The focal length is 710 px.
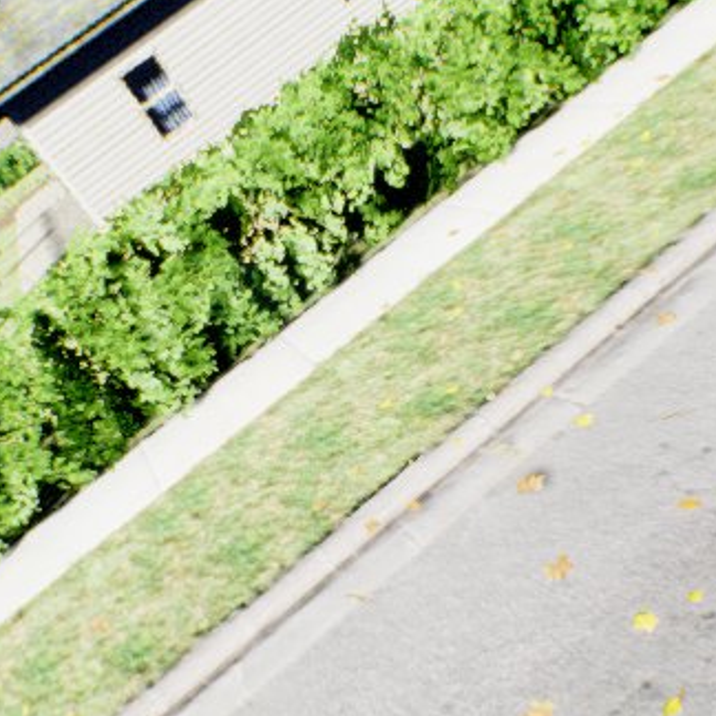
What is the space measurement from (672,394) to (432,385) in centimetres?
168

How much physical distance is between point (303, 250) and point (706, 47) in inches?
174

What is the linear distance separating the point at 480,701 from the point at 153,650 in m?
2.34

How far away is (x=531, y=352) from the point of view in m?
4.94

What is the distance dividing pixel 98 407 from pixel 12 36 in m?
10.6

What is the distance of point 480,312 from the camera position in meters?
5.66

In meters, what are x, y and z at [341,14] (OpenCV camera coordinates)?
(-0.39, -7.43, 15.95)

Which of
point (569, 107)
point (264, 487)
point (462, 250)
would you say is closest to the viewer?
point (264, 487)

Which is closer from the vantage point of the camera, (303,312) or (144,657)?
(144,657)

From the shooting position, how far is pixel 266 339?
7368 millimetres

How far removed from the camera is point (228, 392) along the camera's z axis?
6.89 metres

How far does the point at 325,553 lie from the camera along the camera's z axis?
174 inches

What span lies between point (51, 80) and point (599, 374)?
13153 millimetres

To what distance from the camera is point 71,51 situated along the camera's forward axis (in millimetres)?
13571

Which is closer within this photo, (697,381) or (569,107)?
(697,381)

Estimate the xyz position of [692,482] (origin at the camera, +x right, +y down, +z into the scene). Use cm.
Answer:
(171, 65, 363)

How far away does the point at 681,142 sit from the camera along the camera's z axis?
6064mm

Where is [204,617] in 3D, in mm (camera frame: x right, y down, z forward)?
(-1018, 1726, 4543)

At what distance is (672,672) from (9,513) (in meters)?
5.88

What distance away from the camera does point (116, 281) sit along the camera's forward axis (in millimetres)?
6538

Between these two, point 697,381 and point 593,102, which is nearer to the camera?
point 697,381

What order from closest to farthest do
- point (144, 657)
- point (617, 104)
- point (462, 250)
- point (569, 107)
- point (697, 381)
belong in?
point (697, 381) < point (144, 657) < point (462, 250) < point (617, 104) < point (569, 107)

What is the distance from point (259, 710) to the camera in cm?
389
